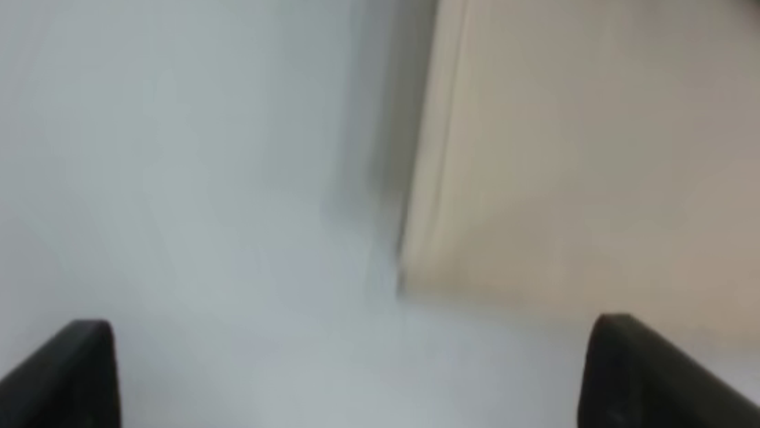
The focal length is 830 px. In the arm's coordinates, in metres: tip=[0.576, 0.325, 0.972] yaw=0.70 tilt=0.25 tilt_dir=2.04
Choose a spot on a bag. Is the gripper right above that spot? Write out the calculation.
Bag: pixel (581, 114)
Where the gripper would land: (300, 156)
Error right in the image ≈ 0.107 m
Error up in the image ≈ 0.020 m
Image right, in the arm's axes = (cos(yaw), sin(yaw)) = (cos(0.70), sin(0.70)) = (0.765, 0.644)
Image up, in the arm's axes = (-sin(yaw), cos(yaw)) = (-0.644, 0.765)
Move = error right × image right + error up × image up = 0.107 × (0.765, 0.644) + 0.020 × (-0.644, 0.765) = (0.069, 0.084) m
New position = tip + move = (0.576, 0.325) + (0.069, 0.084) = (0.645, 0.409) m
Distance to move = √(0.069² + 0.084²) = 0.109 m
Lined up (within 0.02 m)? 0.109 ≥ 0.02, so no
